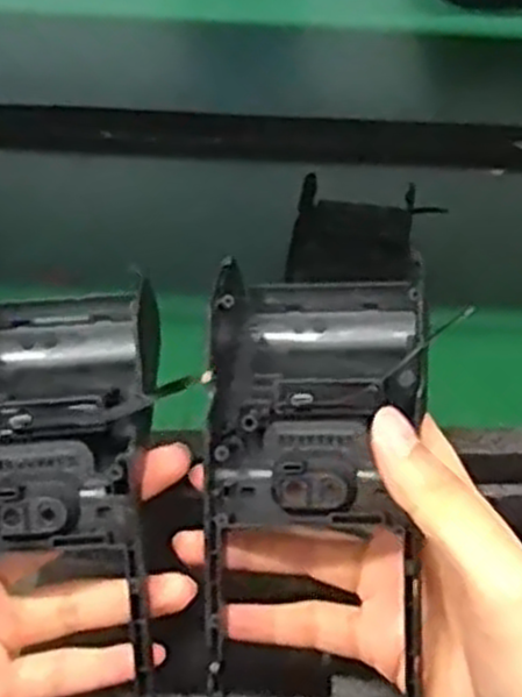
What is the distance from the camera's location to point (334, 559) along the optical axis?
328 mm

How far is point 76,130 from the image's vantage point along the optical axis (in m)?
0.743

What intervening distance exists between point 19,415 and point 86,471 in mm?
30

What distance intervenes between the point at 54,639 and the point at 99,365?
0.096m

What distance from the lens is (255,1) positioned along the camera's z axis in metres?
0.933

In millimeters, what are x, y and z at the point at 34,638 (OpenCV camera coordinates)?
(-77, 99, 329)

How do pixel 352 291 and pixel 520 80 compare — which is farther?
pixel 520 80

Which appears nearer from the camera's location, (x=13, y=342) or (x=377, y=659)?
(x=377, y=659)

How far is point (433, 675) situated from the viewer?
0.996ft

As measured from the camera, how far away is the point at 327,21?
0.920m

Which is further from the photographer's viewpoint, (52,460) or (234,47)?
(234,47)

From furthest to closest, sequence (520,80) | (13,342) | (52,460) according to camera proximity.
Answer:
(520,80) → (13,342) → (52,460)

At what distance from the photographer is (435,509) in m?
0.262

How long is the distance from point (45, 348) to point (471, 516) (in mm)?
176

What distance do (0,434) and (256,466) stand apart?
8.6 cm

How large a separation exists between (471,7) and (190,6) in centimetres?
28.2

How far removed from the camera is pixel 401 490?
267 mm

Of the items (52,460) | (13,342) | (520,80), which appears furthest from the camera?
(520,80)

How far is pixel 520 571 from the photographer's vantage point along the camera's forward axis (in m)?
0.255

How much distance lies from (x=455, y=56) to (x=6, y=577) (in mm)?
741

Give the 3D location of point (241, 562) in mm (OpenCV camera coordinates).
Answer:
(-6, 74, 323)

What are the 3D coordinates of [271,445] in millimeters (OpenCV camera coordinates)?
(4, 33, 322)

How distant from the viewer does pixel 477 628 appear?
0.842ft
